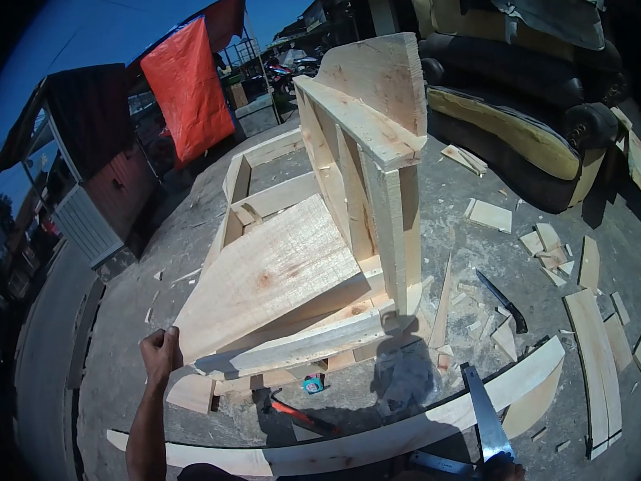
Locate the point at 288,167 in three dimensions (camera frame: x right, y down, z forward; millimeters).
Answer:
(-232, -527, 1713)

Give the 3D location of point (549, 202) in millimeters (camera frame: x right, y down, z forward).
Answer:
(1036, -185, 745)

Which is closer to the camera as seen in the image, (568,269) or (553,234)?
(568,269)

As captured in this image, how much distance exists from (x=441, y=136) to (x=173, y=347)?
171.2cm

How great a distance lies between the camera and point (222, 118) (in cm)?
225.4

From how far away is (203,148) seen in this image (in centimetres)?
229.7

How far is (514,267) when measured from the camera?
2.264ft

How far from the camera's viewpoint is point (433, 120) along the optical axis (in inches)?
54.42

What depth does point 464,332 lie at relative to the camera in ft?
2.037

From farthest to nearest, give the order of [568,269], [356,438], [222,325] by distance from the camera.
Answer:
[568,269] > [356,438] > [222,325]

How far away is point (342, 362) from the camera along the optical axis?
0.661m

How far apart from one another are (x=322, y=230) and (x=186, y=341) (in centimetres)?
34.1

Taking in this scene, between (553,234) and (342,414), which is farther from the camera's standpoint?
(553,234)

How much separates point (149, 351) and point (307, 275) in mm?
352

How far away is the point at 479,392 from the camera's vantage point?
45.4 cm

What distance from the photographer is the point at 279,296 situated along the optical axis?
1.331 ft

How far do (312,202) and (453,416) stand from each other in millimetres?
625

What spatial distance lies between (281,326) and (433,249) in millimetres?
621

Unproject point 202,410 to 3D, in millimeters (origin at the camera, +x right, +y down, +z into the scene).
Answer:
(-420, 576, 627)

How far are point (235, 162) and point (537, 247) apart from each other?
1905mm

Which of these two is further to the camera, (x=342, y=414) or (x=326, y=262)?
(x=342, y=414)

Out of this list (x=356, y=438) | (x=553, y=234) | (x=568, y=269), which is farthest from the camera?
(x=553, y=234)

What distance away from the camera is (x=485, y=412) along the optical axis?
411 mm
